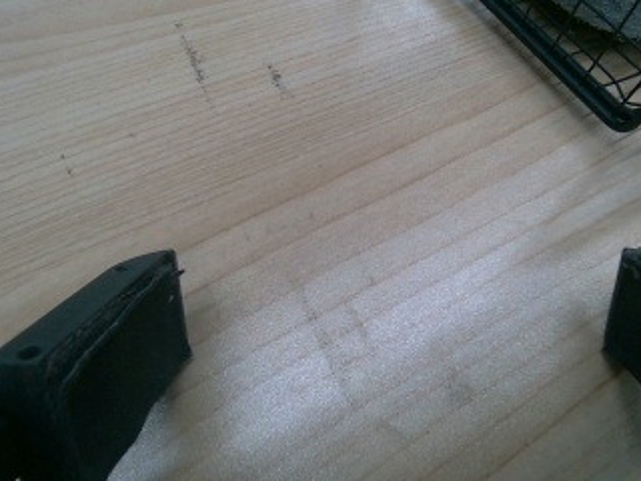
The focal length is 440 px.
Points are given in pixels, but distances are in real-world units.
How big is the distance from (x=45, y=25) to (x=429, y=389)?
167 mm

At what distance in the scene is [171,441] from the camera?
9.0 centimetres

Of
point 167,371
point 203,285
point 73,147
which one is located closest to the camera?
point 167,371

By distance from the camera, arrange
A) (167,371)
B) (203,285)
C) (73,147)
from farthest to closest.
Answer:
1. (73,147)
2. (203,285)
3. (167,371)

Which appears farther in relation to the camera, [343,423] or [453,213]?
[453,213]

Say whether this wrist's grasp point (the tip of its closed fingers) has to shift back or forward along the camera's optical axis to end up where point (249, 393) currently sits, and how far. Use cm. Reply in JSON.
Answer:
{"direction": "back", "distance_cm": 1.8}

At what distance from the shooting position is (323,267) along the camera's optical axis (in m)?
0.106

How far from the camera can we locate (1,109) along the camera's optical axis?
5.29 inches

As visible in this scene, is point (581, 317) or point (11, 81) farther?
point (11, 81)

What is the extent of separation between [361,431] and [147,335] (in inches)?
1.83

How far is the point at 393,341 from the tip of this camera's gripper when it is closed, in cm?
2.2

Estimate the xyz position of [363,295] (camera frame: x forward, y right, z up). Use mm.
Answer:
(102, 10, -13)

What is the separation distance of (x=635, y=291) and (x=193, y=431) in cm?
9.0

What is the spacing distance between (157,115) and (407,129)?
0.241 ft

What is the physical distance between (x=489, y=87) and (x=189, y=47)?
96mm

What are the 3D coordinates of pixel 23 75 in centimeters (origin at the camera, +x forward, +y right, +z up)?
(14.0, -9.3, 5.2)

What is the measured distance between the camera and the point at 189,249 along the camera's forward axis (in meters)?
0.110

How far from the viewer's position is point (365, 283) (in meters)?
0.103

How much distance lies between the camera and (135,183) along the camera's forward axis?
0.392ft

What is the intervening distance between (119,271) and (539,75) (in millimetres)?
129

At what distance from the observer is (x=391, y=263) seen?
105 mm

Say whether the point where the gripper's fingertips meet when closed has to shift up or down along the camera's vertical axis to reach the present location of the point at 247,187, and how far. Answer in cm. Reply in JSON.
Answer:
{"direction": "up", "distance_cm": 2.1}

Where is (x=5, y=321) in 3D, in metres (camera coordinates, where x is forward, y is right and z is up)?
(0.104, -0.073, -0.019)

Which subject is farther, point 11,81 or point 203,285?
point 11,81

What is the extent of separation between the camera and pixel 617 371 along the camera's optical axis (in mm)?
91

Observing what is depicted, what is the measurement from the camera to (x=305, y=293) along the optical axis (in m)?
0.103

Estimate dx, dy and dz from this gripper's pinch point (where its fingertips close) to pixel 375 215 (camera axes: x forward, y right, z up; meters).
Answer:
(-0.001, -0.003, 0.013)
